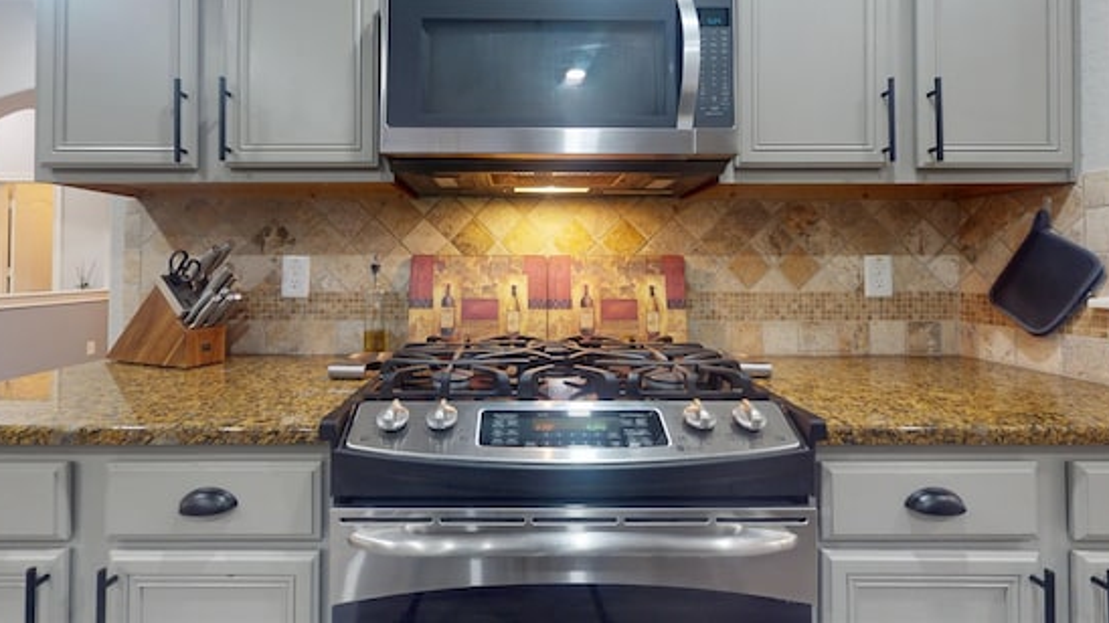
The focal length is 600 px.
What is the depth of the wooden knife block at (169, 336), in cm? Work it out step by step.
Edges: (110, 349), (228, 349)
True span ≈ 31.6 cm
Span in the image = 228 - 110 = 118 px
Distance = focal length × true span / span in the image = 600 × 31.6 / 118 = 160.7 cm
